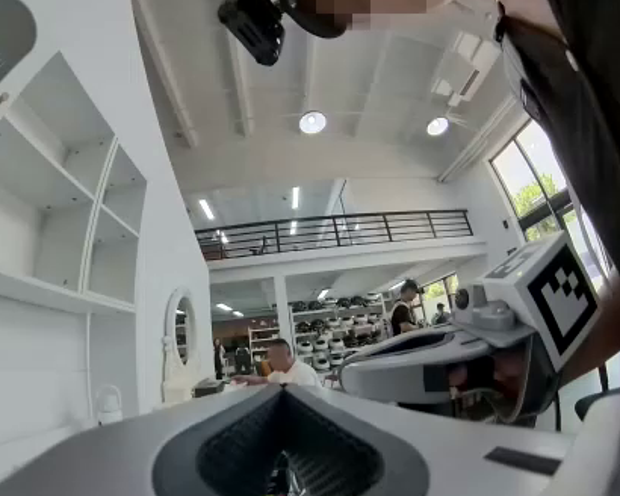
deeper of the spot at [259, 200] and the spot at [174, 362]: the spot at [259, 200]
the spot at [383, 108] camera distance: 4.82 m
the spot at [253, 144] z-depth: 5.14 m
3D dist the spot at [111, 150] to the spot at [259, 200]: 4.93 m
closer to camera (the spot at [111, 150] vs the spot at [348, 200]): the spot at [111, 150]
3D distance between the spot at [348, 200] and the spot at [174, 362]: 5.16 m
